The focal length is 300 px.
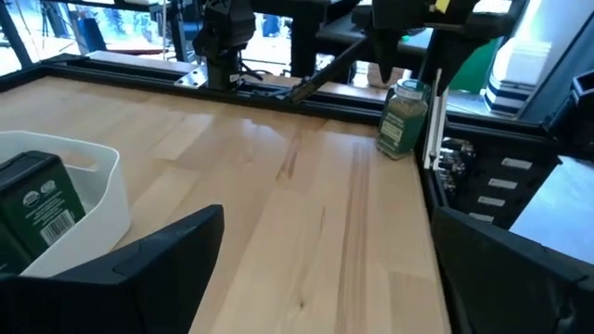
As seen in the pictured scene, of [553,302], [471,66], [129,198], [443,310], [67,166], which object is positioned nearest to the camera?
[553,302]

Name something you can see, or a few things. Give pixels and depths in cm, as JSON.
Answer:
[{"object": "tin", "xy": [32, 218], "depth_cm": 24.5}]

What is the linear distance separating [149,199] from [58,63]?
48.9 centimetres

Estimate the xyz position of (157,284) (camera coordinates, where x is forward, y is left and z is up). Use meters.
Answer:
(0.069, 0.033, -0.026)

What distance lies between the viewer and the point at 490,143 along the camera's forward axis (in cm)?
49.1

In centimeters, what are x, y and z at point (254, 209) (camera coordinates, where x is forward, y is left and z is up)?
(34.1, 5.1, -4.4)

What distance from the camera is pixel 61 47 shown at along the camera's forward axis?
2.706 meters

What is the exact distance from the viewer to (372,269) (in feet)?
0.941

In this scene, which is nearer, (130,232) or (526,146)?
(130,232)

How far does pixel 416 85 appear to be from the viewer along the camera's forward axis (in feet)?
1.375

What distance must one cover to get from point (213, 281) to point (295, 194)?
0.463ft

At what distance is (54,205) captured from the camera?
0.856 ft

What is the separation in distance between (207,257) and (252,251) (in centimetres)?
20.7

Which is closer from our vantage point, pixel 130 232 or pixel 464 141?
pixel 130 232

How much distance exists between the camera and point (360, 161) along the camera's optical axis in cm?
43.2

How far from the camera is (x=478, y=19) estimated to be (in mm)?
303

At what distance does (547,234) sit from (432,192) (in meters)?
1.530

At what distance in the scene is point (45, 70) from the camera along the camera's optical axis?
58.9 cm
